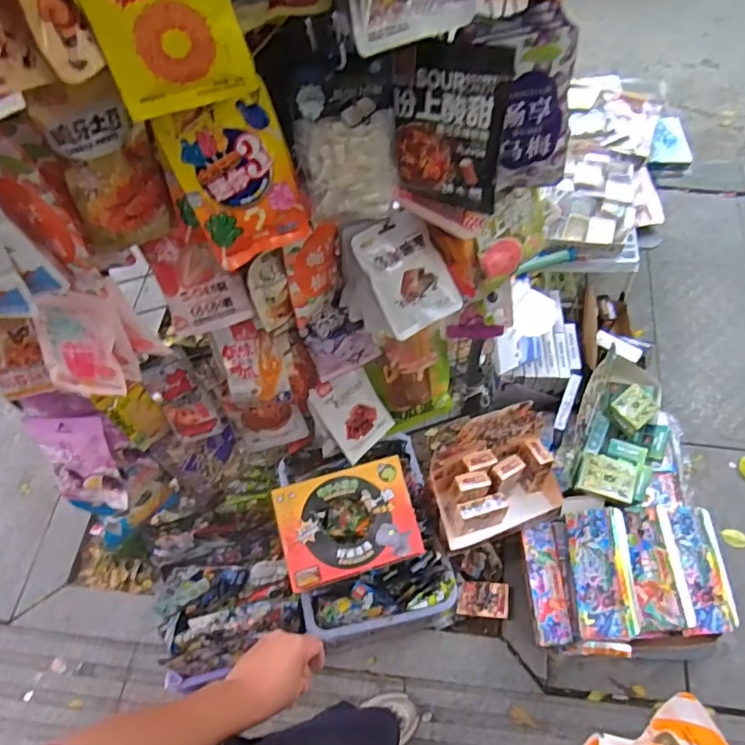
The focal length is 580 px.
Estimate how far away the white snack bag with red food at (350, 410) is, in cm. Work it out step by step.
Edges: (318, 385), (361, 458)
Physical size ≈ 16.2 cm
Apparent size = sqrt((361 - 318)^2 + (458 - 385)^2) = 85 px
Distance from the camera = focal length * physical size / apparent size = 580 * 16.2 / 85 = 110.5 cm
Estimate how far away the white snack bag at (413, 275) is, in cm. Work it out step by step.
Edges: (377, 222), (430, 325)
Physical size ≈ 16.0 cm
Apparent size = sqrt((430 - 377)^2 + (325 - 222)^2) = 116 px
Distance from the camera = focal length * physical size / apparent size = 580 * 16.0 / 116 = 80.0 cm
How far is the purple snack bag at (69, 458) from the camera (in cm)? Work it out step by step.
Edges: (23, 418), (127, 509)
Physical size ≈ 21.1 cm
Apparent size = sqrt((127 - 23)^2 + (509 - 418)^2) = 138 px
Distance from the camera = focal length * physical size / apparent size = 580 * 21.1 / 138 = 88.7 cm
